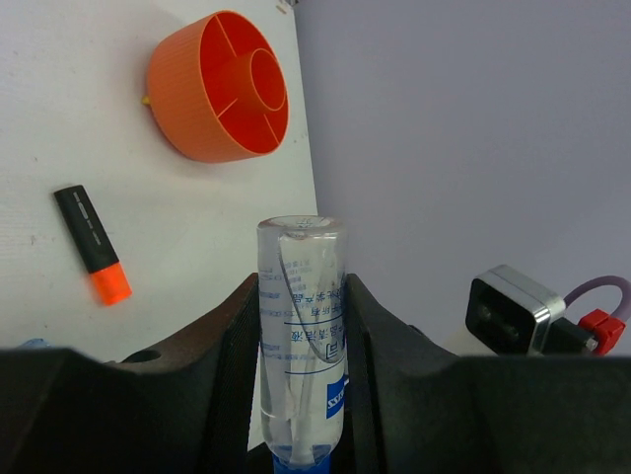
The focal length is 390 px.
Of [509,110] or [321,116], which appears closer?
[509,110]

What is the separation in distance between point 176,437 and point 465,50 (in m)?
0.706

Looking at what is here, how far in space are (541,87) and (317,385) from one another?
0.618 m

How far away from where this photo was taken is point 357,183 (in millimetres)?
712

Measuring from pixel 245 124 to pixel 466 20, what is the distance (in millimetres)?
438

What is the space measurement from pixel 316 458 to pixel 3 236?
11.12 inches

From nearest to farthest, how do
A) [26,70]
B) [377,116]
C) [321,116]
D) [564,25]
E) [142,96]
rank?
1. [26,70]
2. [142,96]
3. [564,25]
4. [377,116]
5. [321,116]

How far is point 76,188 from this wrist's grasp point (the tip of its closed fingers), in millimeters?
270

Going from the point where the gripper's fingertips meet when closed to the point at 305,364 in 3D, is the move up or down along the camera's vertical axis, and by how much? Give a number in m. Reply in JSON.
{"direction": "down", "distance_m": 0.019}

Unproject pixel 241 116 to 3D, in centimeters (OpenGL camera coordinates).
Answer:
(-8.9, 13.7, -42.4)

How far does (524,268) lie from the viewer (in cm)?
58.4

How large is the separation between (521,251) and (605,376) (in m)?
0.622

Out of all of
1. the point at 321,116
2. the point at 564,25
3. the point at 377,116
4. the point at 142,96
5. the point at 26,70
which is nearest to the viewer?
the point at 26,70

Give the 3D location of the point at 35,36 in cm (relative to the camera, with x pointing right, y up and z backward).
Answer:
(-23.8, 16.9, -31.6)

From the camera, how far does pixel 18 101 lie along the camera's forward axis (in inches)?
11.76

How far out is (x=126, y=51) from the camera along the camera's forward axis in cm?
39.1

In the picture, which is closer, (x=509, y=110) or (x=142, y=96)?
(x=142, y=96)

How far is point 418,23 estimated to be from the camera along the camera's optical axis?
2.158ft

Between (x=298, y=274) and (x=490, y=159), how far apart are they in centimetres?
56.9

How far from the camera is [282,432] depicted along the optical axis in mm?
137

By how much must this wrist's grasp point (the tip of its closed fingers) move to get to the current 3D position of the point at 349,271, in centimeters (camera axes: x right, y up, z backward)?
(6.0, -3.3, -57.1)

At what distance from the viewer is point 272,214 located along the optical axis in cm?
57.5

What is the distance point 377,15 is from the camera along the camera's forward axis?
2.271ft

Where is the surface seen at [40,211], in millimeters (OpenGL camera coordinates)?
(-224, 22, -303)

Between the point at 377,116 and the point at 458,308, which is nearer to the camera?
the point at 458,308

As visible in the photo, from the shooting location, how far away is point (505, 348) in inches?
8.36

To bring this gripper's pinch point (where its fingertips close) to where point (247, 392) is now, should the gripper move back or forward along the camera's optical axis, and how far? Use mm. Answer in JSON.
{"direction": "back", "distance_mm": 33}
